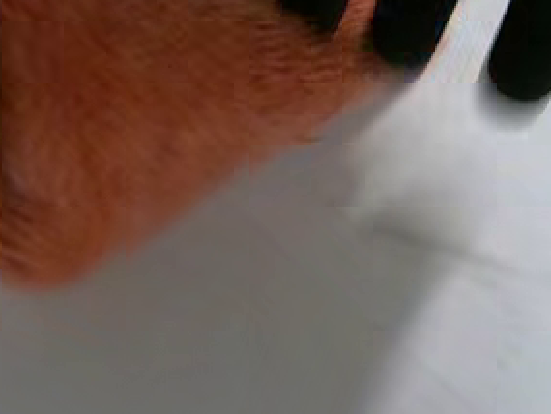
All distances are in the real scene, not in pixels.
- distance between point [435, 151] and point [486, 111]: 3.9 cm
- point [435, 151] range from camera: 22.4 cm
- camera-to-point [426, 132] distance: 22.9 cm
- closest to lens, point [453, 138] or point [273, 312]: Point [273, 312]
